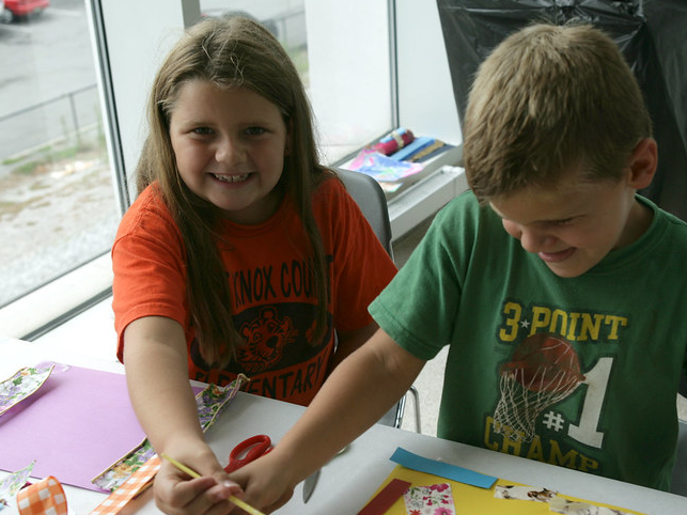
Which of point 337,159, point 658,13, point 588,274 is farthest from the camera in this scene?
point 337,159

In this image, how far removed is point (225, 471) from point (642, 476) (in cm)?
54

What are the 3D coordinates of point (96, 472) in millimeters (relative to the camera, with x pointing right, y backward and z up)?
(-284, -1034, -249)

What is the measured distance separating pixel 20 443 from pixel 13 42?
50.8 inches

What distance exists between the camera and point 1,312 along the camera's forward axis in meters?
2.23

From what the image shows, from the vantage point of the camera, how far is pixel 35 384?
1.21m

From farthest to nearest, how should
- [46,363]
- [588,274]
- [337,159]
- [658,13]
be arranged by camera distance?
[337,159], [658,13], [46,363], [588,274]

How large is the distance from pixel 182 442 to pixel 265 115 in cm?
48

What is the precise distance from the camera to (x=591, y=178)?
0.90 meters

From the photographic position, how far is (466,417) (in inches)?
45.9

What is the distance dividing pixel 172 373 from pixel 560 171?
0.52 metres

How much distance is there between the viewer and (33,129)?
219 centimetres

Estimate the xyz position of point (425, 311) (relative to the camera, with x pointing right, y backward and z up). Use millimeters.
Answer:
(102, -1099, -67)

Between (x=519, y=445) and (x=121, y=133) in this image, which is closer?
(x=519, y=445)

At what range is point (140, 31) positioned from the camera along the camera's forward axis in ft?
7.21

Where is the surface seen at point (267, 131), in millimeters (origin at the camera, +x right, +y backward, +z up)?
(-106, -1261, 176)

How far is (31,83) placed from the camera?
2157 mm

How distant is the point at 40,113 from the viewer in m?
2.19

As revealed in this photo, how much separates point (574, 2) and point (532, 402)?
130cm

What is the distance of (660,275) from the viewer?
1032 mm

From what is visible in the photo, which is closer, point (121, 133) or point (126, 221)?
point (126, 221)

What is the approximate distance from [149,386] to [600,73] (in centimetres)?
63

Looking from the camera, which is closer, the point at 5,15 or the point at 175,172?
the point at 175,172
